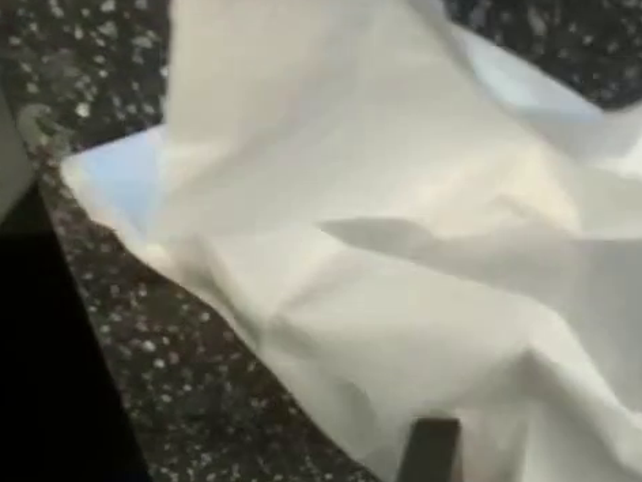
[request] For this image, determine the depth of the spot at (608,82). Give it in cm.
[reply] The camera is 17.2 centimeters from the spot at (608,82).
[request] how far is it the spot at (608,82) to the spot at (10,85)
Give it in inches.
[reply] Roughly 4.1 inches in a straight line.
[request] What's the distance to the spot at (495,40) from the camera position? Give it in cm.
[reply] Somewhere near 17.2 centimeters.
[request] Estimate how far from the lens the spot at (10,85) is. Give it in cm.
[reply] Estimated at 19.4 centimeters.
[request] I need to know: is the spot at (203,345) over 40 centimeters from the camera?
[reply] No.
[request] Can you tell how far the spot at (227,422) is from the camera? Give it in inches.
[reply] The depth is 9.2 inches.
